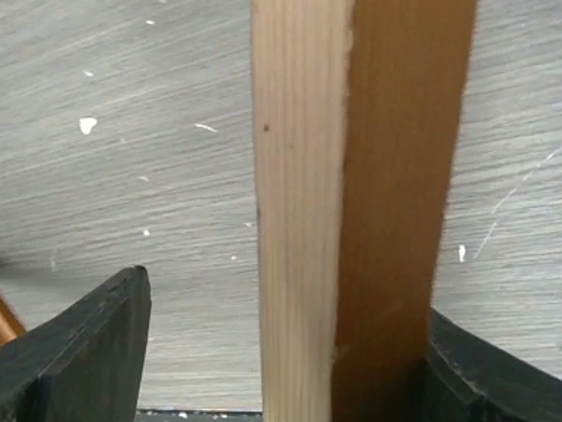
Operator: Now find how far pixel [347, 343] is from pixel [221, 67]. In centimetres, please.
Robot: It comes to 19.7 centimetres.
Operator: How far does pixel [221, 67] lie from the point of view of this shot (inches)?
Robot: It's roughly 10.6 inches from the lens.
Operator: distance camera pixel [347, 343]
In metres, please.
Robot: It's roughly 0.091 metres from the lens.
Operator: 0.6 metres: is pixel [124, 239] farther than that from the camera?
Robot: nope
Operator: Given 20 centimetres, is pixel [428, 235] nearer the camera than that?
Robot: yep
